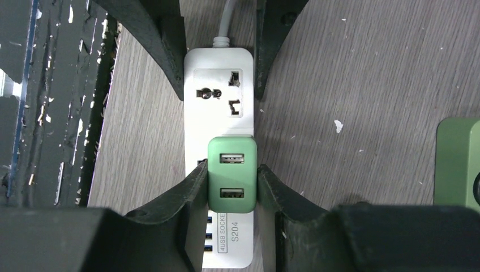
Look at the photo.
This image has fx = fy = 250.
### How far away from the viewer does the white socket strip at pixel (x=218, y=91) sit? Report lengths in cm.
Around 16.8 cm.

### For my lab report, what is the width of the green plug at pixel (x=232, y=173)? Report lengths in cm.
The green plug at pixel (x=232, y=173): about 2.5 cm.

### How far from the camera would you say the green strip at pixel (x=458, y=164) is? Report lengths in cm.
The camera is 17.4 cm from the green strip at pixel (x=458, y=164).

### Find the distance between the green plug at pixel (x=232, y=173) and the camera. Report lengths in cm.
Its depth is about 12.6 cm.

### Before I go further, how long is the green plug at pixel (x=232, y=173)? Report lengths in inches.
I'd guess 1.6 in.

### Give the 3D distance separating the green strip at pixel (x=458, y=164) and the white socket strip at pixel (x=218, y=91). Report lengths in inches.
roughly 7.1 in

